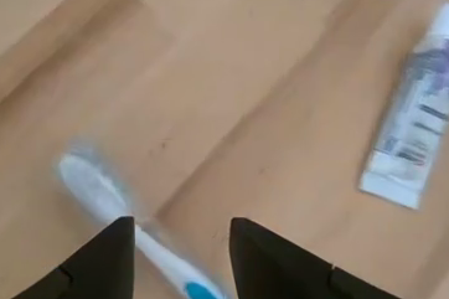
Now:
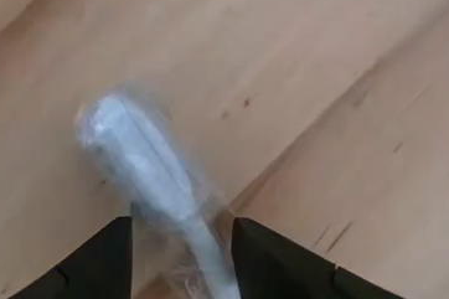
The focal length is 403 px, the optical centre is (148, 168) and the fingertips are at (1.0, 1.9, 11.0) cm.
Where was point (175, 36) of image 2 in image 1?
[115, 103]
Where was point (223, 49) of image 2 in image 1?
[147, 110]
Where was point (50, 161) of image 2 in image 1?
[32, 194]
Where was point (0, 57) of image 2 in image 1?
out of view
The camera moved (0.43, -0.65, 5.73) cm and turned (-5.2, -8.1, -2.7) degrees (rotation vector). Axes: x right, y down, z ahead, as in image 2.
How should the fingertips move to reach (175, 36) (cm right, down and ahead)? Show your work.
In image 1: (115, 103)
Lens distortion: small
Without the rotation = (115, 103) rotated by (5.2, 8.1, 2.7) degrees = (176, 65)
Disparity in y = 65 - 36 = 29 px
Pixels from centre = 65 - 168 = -103 px
Depth = (focal length * move down - pixels from centre * move ahead) / disparity = (403 * (-0.65) - (-103) * 5.73) / 29 = (-261.95 - (-590.19)) / 29 = 328.24 / 29 = 11.3 cm
Right of the camera = (x - centre x) * depth / focal length = (175 - 148) * 11.3 / 403 = 0.8 cm
Down from the camera = (y - centre y) * depth / focal length = (36 - 168) * 11.3 / 403 = -3.7 cm
From the fingertips = (right, down, depth) - fingertips = (0.8, -3.7, 11.3) - (1.0, 1.9, 11.0) = (-0.2, -5.6, 0.3) cm
Between the fingers? no
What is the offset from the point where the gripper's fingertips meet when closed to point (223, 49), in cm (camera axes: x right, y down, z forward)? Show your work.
In image 1: (147, 110)
Lens distortion: small
Without the rotation = (147, 110) rotated by (5.2, 8.1, 2.7) degrees = (209, 73)
Disparity in y = 73 - 49 = 24 px
Pixels from centre = 73 - 168 = -95 px
Depth = (focal length * move down - pixels from centre * move ahead) / disparity = (403 * (-0.65) - (-95) * 5.73) / 24 = (-261.95 - (-544.35)) / 24 = 282.4 / 24 = 11.8 cm
Right of the camera = (x - centre x) * depth / focal length = (223 - 148) * 11.8 / 403 = 2.2 cm
Down from the camera = (y - centre y) * depth / focal length = (49 - 168) * 11.8 / 403 = -3.5 cm
From the fingertips = (right, down, depth) - fingertips = (2.2, -3.5, 11.8) - (1.0, 1.9, 11.0) = (1.2, -5.4, 0.8) cm
Between the fingers? no
